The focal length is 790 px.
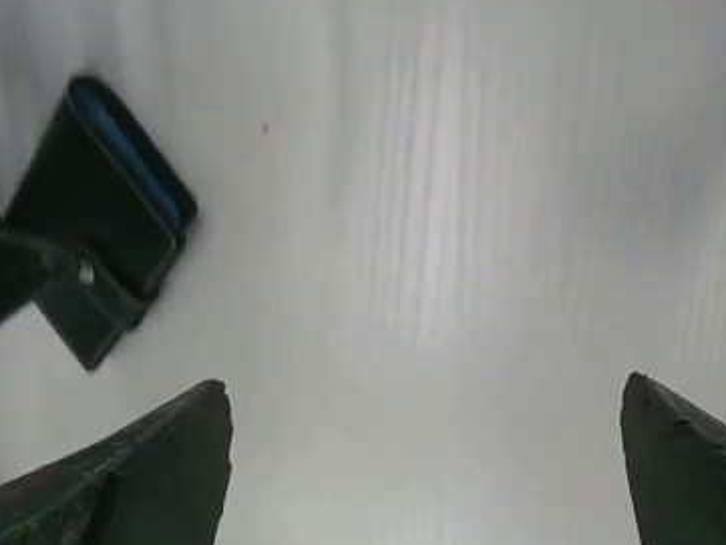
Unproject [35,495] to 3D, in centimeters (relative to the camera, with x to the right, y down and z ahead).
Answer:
(-3.7, 2.5, 9.2)

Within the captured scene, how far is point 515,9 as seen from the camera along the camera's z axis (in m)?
0.213

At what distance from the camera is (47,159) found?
0.333 m

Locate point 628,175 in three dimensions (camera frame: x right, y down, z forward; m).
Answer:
(0.071, -0.026, 0.206)

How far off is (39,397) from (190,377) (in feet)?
0.389

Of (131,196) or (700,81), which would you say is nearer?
(700,81)

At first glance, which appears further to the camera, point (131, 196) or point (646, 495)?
point (131, 196)

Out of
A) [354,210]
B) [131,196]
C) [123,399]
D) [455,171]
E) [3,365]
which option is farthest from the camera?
[3,365]

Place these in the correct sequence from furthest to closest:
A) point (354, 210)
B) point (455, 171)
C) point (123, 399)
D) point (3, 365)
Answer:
point (3, 365) → point (123, 399) → point (354, 210) → point (455, 171)

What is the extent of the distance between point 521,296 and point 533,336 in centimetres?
1.3

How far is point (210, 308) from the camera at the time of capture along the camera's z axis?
320 millimetres

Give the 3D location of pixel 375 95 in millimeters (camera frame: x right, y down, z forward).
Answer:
(4, -55, 247)

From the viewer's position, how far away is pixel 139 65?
305mm

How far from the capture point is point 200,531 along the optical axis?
0.128 m

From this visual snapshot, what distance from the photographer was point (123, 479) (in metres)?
0.098

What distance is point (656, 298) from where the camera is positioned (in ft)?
0.692

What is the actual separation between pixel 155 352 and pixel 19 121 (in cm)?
11.7

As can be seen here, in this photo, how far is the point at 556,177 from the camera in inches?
8.61

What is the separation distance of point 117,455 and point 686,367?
0.530 ft

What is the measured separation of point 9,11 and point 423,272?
0.214 meters

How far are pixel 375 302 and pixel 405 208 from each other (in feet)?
0.121

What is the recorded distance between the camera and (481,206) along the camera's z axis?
0.772 ft
